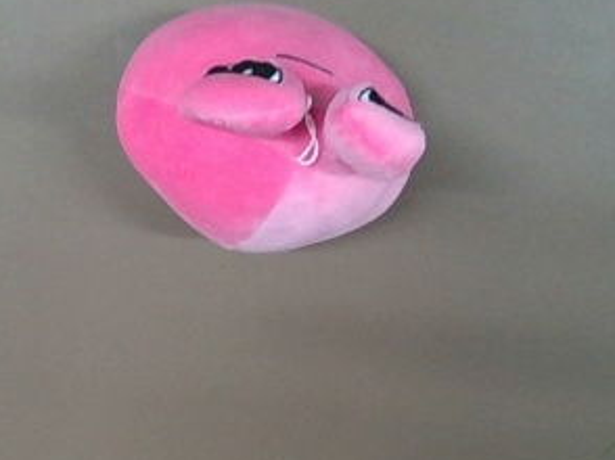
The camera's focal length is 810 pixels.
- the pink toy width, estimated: 167mm
